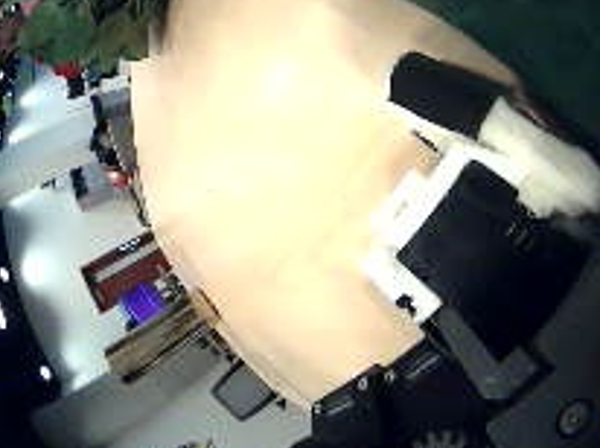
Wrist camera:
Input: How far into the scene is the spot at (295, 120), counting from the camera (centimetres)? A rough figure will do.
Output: The camera is 9 cm from the spot at (295, 120).
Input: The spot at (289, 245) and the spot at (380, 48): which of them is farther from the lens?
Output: The spot at (289, 245) is further away.
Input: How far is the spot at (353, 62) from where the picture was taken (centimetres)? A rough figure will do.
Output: About 6 cm.
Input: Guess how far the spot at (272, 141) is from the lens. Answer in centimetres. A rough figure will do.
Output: 11 cm or so.
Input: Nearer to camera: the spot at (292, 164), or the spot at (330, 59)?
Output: The spot at (330, 59) is closest.
